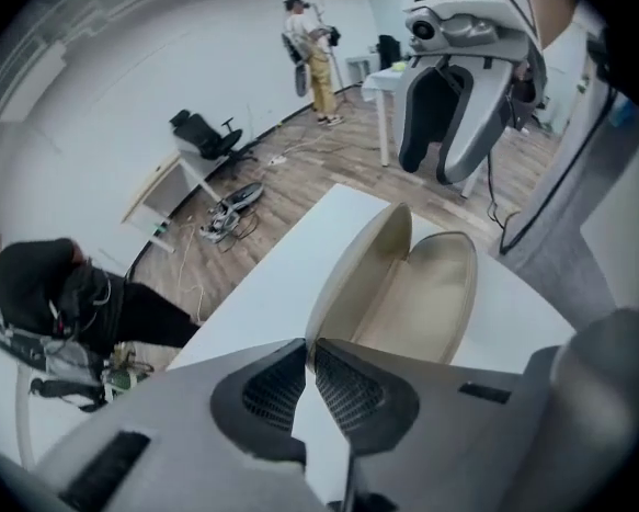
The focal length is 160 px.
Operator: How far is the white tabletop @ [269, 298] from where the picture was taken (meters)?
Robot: 0.19
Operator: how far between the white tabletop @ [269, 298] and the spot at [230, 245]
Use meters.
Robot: 1.38
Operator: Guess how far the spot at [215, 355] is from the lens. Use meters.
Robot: 0.17
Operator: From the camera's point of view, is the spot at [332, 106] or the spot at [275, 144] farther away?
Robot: spot at [275, 144]
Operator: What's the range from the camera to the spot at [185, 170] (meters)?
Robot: 1.89
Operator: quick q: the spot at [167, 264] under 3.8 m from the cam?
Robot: yep
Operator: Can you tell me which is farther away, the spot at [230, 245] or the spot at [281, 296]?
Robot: spot at [230, 245]
